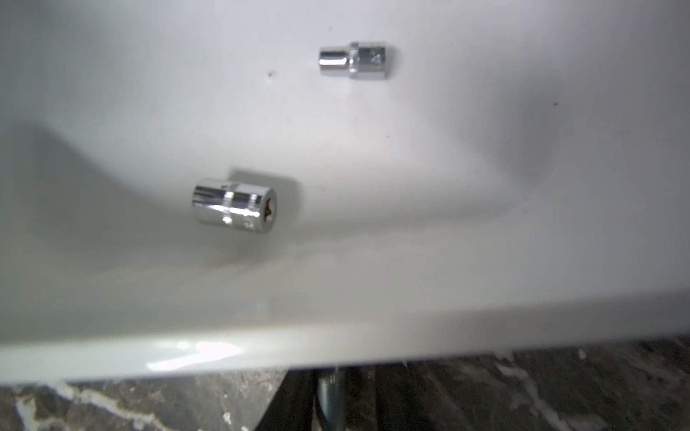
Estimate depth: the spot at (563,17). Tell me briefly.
In this image, the depth of the spot at (563,17) is roughly 0.091 m.

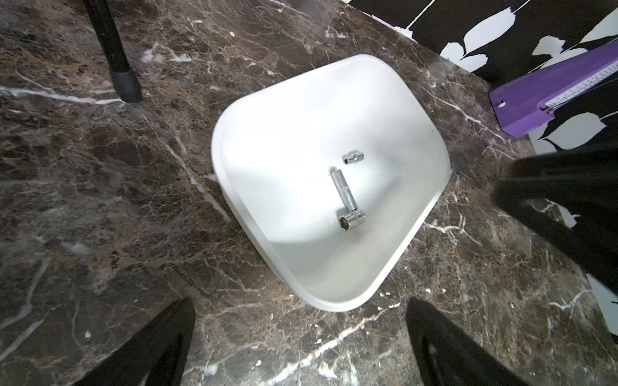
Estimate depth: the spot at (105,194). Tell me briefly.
In this image, the depth of the spot at (105,194) is roughly 0.163 m.

